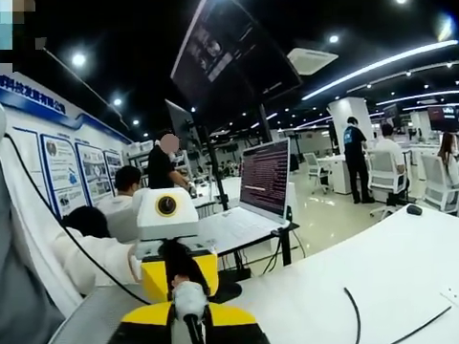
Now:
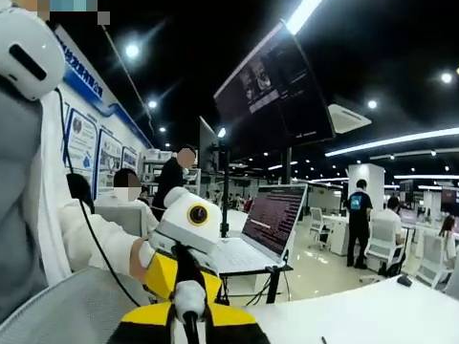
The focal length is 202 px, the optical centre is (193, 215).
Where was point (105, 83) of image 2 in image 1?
[65, 98]
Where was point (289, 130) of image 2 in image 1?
[254, 88]
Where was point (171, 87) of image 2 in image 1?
[131, 80]
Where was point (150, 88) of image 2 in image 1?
[111, 87]
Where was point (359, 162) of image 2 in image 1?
[337, 98]
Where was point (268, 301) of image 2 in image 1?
[285, 263]
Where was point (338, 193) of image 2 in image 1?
[327, 133]
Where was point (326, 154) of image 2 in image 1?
[303, 98]
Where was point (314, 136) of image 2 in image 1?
[280, 87]
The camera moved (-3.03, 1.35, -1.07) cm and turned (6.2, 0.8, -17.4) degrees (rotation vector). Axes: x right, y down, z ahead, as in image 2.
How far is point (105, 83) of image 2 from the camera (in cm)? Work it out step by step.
In image 1: (65, 98)
Lens distortion: too large to triangulate
Depth ≈ 235.1 cm
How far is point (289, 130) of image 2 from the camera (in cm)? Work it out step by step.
In image 1: (254, 88)
Lens distortion: too large to triangulate
Depth ≈ 50.7 cm
